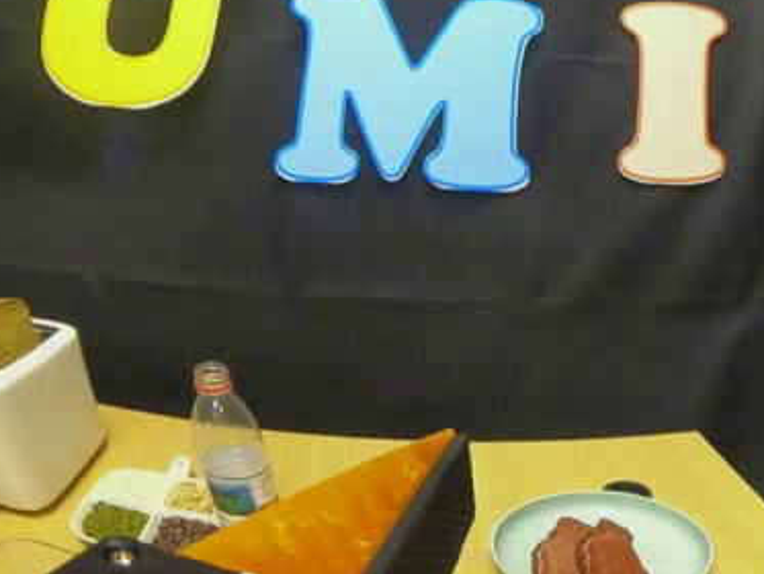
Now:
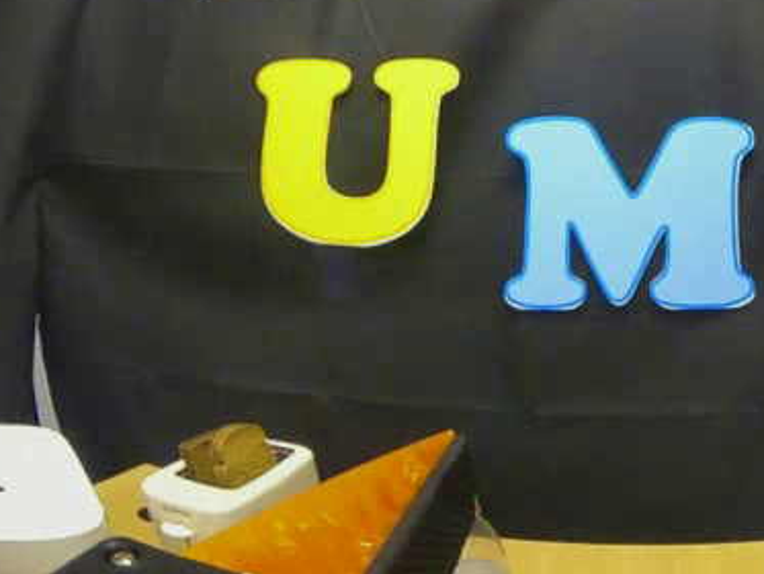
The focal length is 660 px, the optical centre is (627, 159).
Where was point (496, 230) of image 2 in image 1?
[272, 96]
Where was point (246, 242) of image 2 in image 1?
[27, 107]
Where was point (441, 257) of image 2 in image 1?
[213, 122]
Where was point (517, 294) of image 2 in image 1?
[287, 164]
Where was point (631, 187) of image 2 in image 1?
[414, 59]
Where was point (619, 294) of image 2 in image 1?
[392, 169]
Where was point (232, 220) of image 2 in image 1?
[12, 81]
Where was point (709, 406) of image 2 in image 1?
[473, 294]
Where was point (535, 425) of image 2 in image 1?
[297, 308]
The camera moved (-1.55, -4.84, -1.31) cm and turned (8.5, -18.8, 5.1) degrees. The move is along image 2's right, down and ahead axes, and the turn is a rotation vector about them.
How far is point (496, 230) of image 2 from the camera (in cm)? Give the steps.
In image 1: (272, 96)
Lens distortion: too large to triangulate
Estimated depth ≈ 91.7 cm
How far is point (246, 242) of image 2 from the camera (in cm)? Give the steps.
In image 1: (27, 107)
Lens distortion: too large to triangulate
Estimated depth ≈ 89.7 cm
